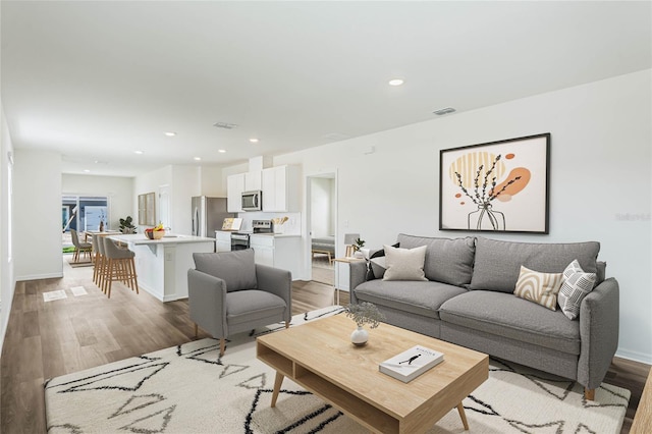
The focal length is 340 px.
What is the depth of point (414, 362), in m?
1.86
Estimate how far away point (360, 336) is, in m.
2.16
